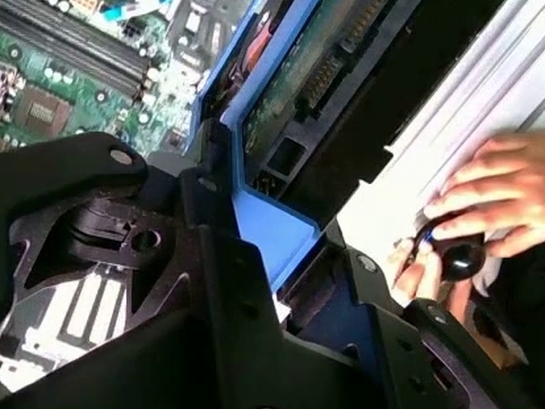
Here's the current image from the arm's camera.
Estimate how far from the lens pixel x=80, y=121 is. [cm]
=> It's roughly 43.5 cm from the lens.
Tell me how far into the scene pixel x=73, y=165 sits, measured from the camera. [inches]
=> I'd say 3.8 in.
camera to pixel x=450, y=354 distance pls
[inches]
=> Around 4.5 in.
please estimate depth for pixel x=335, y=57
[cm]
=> Close to 12.5 cm.
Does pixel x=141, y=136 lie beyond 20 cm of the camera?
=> Yes.
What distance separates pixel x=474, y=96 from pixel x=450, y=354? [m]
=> Somewhere around 0.397 m.
